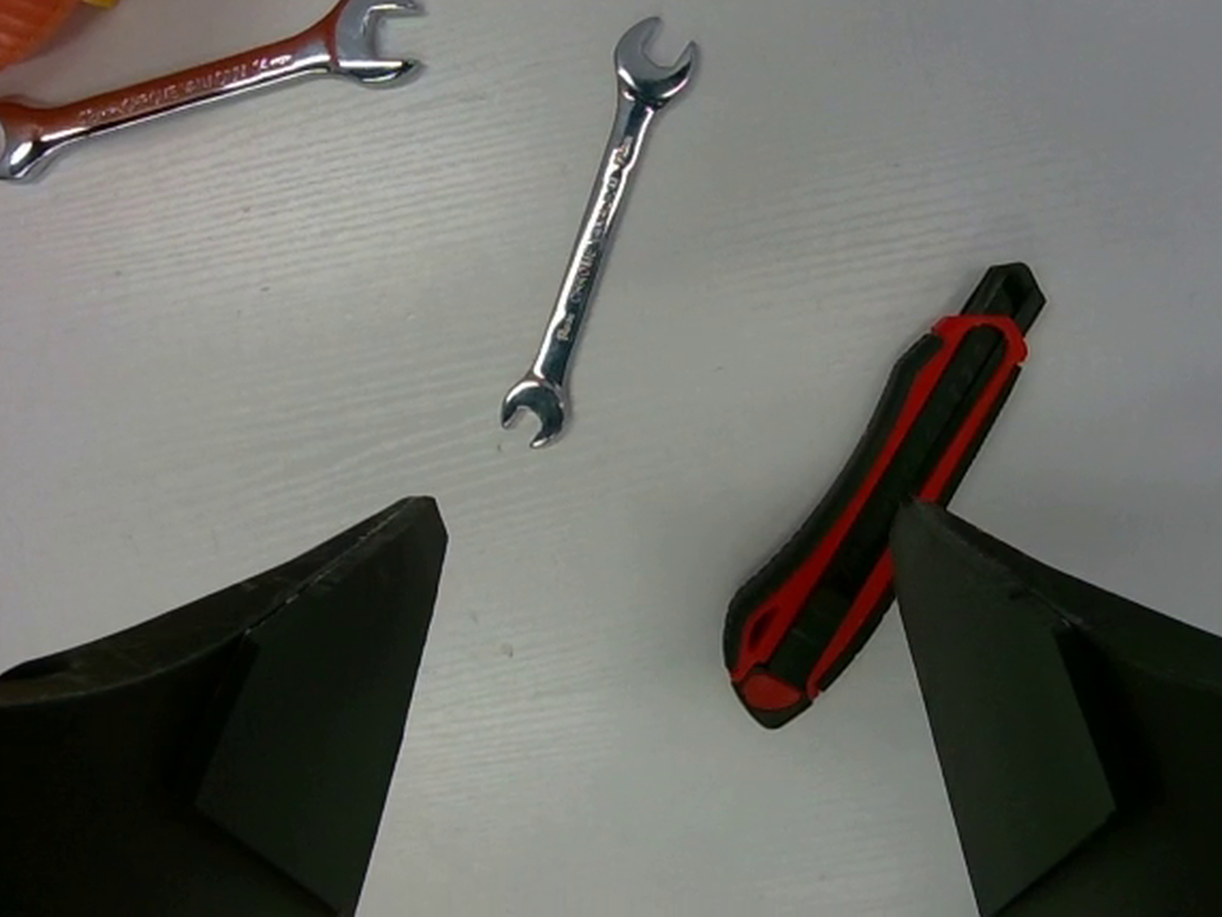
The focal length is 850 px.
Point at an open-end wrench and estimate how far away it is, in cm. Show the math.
Location: (648, 84)
Edge pixels: (528, 410), (653, 61)
Size in pixels = sqrt((653 - 528)^2 + (410 - 61)^2) = 371 px
Physical size ≈ 11.3 cm
Depth = focal length * physical size / size in pixels = 850 * 11.3 / 371 = 25.9 cm
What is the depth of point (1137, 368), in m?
0.259
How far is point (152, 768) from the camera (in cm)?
6.8
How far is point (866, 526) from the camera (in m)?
0.253
